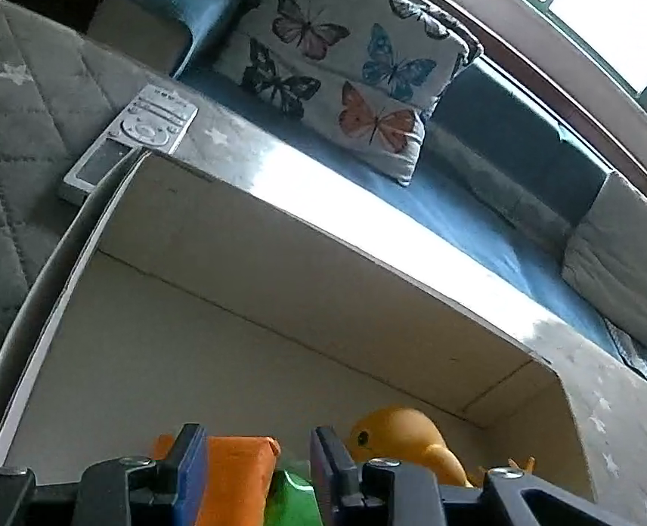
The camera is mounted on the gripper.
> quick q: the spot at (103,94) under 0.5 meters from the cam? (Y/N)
Y
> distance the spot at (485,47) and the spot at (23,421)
2.11 meters
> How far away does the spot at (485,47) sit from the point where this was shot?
1.96 meters
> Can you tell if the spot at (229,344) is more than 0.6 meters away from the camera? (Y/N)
N
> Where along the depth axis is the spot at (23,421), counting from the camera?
0.18 meters
